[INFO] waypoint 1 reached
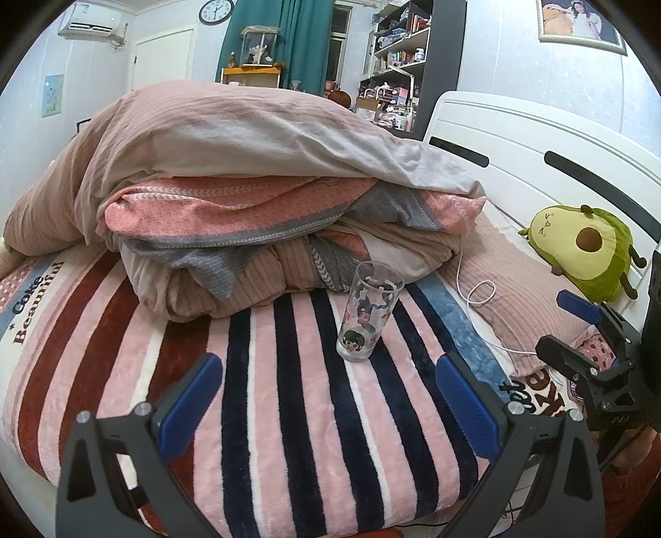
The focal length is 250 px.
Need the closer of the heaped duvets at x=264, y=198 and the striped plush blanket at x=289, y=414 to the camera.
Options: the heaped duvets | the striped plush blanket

the striped plush blanket

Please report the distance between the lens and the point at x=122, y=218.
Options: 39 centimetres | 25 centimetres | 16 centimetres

25 centimetres

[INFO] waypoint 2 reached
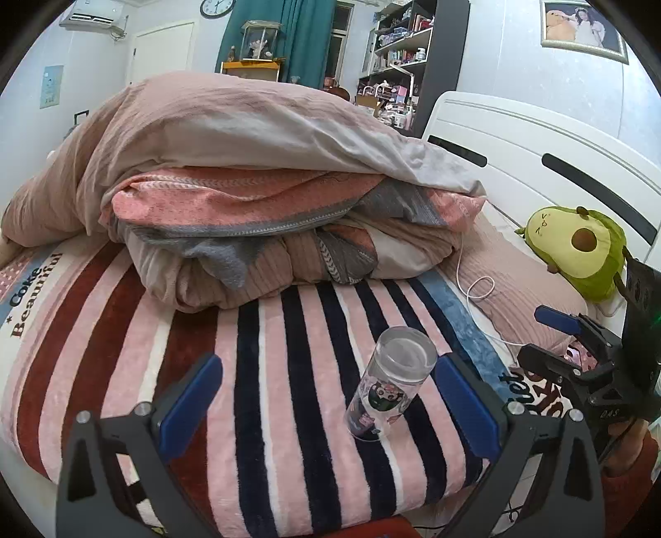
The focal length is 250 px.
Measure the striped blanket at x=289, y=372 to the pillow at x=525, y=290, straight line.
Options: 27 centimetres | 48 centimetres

48 centimetres

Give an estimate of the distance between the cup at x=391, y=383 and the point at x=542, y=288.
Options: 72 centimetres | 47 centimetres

47 centimetres

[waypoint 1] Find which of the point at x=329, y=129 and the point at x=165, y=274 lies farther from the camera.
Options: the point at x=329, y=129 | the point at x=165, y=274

the point at x=329, y=129

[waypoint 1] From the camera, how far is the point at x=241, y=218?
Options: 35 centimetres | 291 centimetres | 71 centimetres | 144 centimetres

35 centimetres

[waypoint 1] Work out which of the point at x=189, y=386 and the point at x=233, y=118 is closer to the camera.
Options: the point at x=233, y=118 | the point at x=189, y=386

the point at x=189, y=386

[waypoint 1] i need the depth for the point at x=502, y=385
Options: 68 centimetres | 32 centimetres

32 centimetres

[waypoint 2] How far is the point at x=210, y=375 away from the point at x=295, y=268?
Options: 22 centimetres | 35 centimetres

35 centimetres

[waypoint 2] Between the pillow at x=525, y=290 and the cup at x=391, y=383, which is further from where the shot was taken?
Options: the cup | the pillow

the pillow

